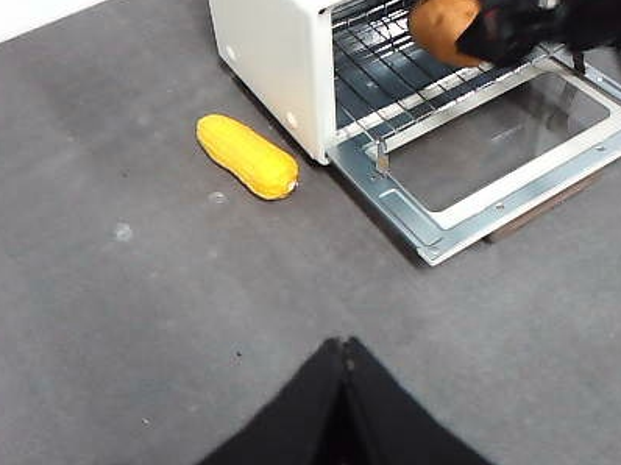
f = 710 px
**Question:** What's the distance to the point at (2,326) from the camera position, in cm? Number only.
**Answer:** 60.4

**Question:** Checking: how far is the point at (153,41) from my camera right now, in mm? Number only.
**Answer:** 828

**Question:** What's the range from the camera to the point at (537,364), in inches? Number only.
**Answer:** 21.8

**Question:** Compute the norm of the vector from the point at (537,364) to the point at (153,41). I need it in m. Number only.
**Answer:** 0.558

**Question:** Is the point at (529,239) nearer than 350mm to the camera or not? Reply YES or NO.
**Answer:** NO.

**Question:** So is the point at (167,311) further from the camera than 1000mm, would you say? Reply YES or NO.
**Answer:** NO.

